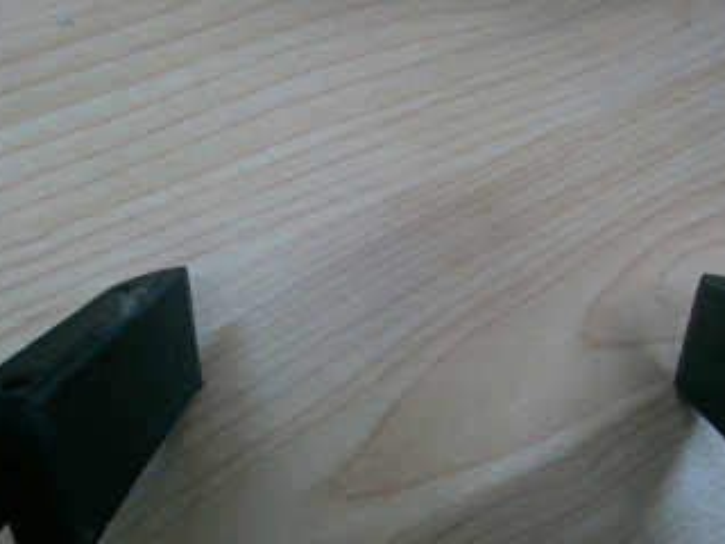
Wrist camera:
Query: How much further from the lens than point <128, 259> is point <565, 39>?
Result: around 2.2 cm
Query: How much further from the lens than point <103, 279> is point <662, 53>?
Result: around 2.1 cm
Query: farther from camera: point <599, 517> than point <685, 141>? Return a boolean.
Result: false
Query: How far back from the lens is point <336, 384>?
Result: around 9.6 cm
Query: Say how far point <336, 384> is from point <565, 39>.
Result: around 11.1 cm
Query: What's the spatial distance between point <662, 53> and point <103, 279>?
Result: around 15.1 cm
Query: How far does point <128, 259> sit from point <685, 141>?
Result: around 13.4 cm
